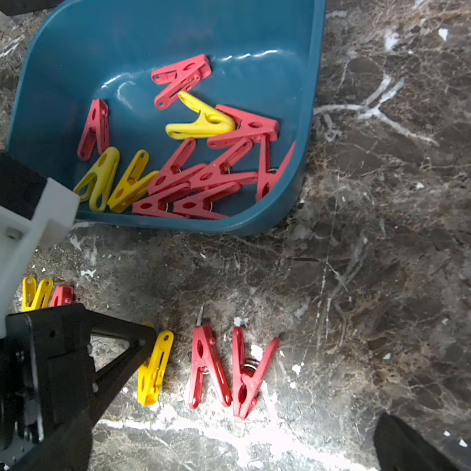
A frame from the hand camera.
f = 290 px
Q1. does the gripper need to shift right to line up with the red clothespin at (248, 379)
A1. yes

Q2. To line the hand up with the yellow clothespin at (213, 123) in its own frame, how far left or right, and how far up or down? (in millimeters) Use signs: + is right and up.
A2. -16, 78

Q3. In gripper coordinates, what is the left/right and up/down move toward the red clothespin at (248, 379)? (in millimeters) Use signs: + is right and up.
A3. 11, -65

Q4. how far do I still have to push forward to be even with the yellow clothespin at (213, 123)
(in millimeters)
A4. 193

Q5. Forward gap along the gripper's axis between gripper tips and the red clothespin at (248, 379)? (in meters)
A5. 0.079

